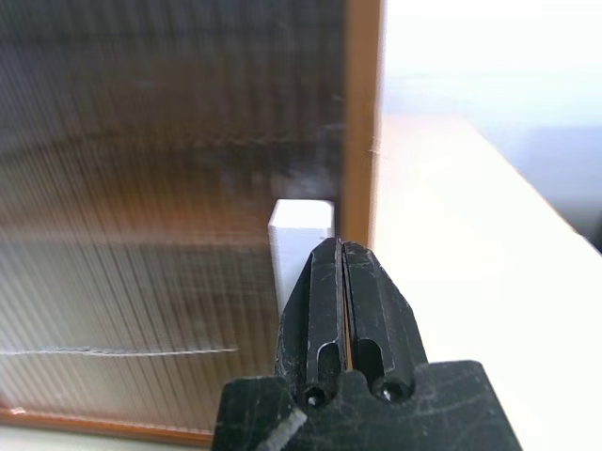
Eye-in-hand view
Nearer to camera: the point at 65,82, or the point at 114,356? the point at 65,82
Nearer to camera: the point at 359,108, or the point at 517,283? the point at 359,108
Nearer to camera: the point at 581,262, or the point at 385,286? the point at 385,286
